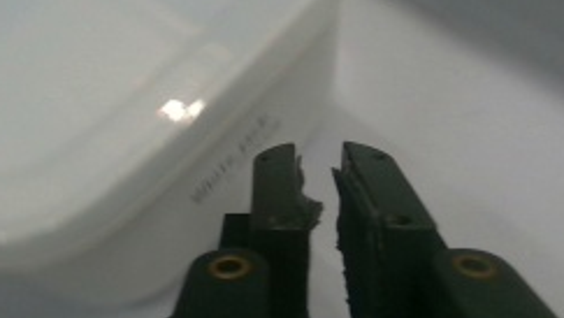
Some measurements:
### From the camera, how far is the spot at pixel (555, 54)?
about 16.6 centimeters

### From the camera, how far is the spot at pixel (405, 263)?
about 7.5 centimeters

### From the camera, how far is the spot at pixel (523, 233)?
about 13.9 centimeters

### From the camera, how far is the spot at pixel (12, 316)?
about 13.9 centimeters

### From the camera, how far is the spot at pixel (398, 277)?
about 7.5 centimeters

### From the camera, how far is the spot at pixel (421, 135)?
about 15.6 centimeters

